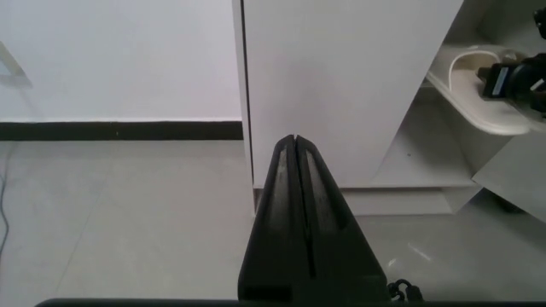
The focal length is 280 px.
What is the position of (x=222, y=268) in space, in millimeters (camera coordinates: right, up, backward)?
(-91, -217, -545)

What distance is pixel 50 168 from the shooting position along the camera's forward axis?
0.672 metres

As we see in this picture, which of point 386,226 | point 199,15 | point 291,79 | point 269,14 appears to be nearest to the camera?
point 269,14

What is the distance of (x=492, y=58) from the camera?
1.170ft

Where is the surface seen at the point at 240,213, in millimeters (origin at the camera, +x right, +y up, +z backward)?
(-63, -123, -612)

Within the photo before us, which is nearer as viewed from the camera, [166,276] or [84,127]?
[166,276]

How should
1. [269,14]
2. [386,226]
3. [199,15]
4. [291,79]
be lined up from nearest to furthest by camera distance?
[269,14]
[291,79]
[199,15]
[386,226]

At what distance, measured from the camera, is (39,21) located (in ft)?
1.676

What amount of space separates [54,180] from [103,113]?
0.635 ft

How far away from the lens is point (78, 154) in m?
0.694

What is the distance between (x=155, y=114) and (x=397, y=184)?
1.822 ft

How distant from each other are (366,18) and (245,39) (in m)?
0.127

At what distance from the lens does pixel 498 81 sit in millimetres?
318

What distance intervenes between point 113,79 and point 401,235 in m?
0.706

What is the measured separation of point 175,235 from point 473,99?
561mm

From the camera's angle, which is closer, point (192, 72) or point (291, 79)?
point (291, 79)

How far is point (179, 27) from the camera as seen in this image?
1.710 feet

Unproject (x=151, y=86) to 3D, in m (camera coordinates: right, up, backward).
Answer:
(-0.259, 0.157, -0.616)

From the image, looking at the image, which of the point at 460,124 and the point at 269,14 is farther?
the point at 460,124

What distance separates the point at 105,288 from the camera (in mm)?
520

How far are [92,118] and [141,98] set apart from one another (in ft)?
0.480

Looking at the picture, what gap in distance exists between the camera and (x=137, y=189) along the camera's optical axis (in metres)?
0.643

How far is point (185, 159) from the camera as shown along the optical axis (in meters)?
0.689
